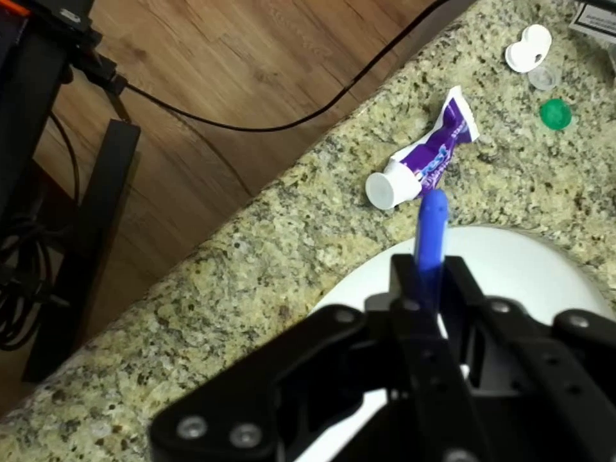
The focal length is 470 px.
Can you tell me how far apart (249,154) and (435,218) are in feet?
3.78

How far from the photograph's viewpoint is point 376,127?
0.41 metres

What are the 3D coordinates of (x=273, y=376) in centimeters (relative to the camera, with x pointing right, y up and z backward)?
(-0.7, -3.0, -9.7)

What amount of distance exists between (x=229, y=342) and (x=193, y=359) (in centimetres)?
2.7

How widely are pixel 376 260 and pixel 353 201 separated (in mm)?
53

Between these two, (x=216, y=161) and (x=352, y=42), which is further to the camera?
(x=352, y=42)

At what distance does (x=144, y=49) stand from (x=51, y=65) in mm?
857

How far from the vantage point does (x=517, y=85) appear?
450mm

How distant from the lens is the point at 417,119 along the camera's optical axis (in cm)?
42.0

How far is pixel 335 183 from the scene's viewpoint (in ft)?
1.29

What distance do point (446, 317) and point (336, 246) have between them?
23.0 centimetres

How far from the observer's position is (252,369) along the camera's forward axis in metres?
0.10

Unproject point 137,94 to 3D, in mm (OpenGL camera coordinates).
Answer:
(-432, 350, -1247)

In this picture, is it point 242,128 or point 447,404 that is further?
point 242,128

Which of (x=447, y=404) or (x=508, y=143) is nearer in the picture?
(x=447, y=404)

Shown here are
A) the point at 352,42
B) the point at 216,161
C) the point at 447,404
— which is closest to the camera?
the point at 447,404

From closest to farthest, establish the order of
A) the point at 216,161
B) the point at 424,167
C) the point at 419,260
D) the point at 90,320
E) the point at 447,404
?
the point at 447,404, the point at 419,260, the point at 424,167, the point at 90,320, the point at 216,161

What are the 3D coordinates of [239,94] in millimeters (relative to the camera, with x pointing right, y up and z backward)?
(-183, 370, -1301)

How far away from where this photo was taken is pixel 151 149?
1.22m

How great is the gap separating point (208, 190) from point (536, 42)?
913mm

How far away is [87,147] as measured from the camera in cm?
116.2

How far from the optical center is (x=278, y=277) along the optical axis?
0.37 metres

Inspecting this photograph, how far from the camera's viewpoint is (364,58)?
1.41 m
